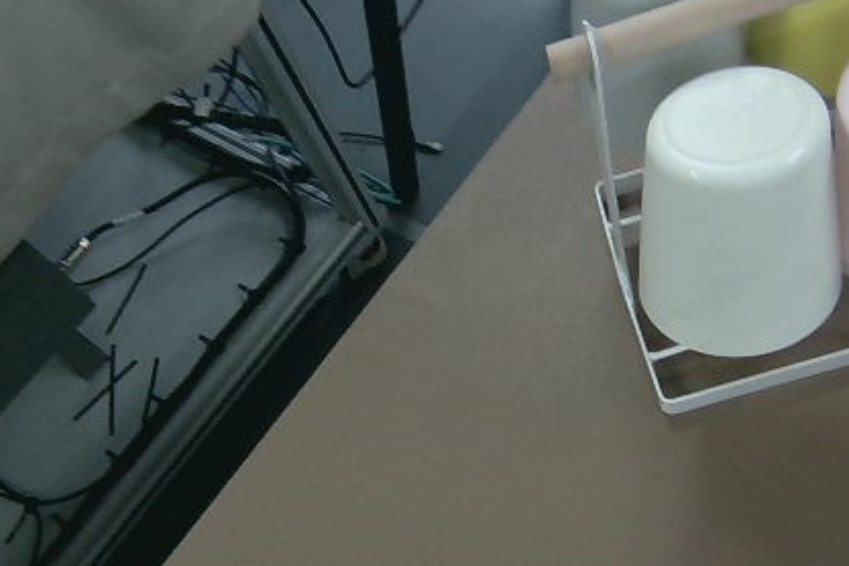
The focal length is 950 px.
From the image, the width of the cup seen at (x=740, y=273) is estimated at 6 cm.
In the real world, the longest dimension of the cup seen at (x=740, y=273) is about 10 cm.
